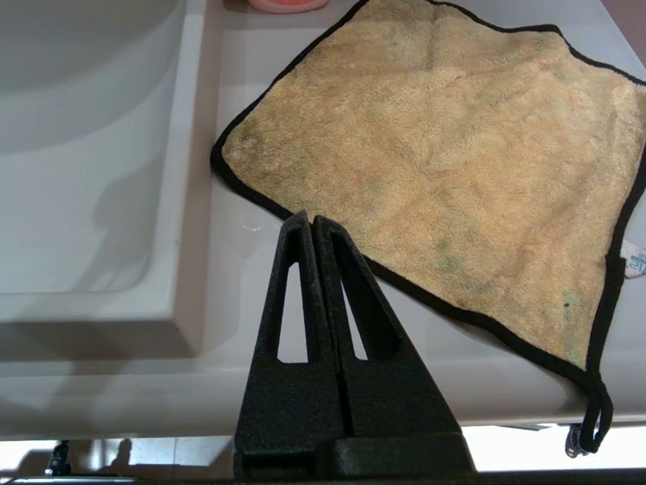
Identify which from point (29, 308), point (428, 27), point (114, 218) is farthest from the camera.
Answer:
point (428, 27)

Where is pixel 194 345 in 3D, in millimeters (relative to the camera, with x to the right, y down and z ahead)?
(-75, 60, 245)

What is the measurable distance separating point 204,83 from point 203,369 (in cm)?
21.3

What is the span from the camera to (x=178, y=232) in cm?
24.4

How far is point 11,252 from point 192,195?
16.3 centimetres

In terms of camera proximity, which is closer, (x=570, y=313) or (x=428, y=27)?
(x=570, y=313)

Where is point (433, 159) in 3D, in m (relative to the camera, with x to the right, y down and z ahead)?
(0.082, -0.062, 0.333)

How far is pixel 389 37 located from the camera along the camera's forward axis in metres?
0.396

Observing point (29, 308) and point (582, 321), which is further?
point (582, 321)

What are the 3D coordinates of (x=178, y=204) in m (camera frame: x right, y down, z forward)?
(-0.087, -0.023, 0.254)

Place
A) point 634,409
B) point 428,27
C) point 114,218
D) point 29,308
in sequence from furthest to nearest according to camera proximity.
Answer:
1. point 428,27
2. point 114,218
3. point 634,409
4. point 29,308

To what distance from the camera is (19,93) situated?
1.278 feet

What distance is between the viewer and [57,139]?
0.366 m

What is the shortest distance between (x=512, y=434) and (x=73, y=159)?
38.4 cm

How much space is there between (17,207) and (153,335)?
20.5 centimetres

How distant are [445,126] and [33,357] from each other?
328 mm

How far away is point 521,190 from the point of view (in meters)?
0.321

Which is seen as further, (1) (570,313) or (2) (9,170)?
(2) (9,170)

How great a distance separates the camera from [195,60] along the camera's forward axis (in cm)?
31.3

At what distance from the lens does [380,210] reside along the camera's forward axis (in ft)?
1.011

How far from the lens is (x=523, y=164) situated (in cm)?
33.2

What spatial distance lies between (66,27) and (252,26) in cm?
16.7

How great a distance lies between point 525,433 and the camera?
26.6cm
